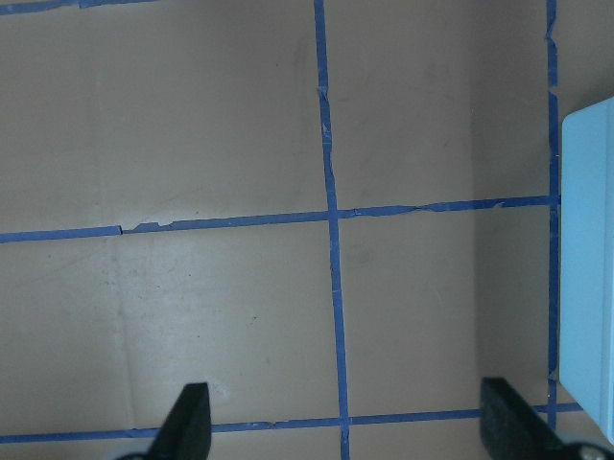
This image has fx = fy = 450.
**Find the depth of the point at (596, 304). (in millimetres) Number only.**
421

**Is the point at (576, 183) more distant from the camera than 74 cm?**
No.

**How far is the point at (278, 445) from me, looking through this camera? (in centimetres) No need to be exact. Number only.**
52

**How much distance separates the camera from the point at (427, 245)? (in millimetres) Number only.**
487

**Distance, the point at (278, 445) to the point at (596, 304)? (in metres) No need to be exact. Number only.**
0.37

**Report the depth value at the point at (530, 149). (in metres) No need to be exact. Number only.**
0.47

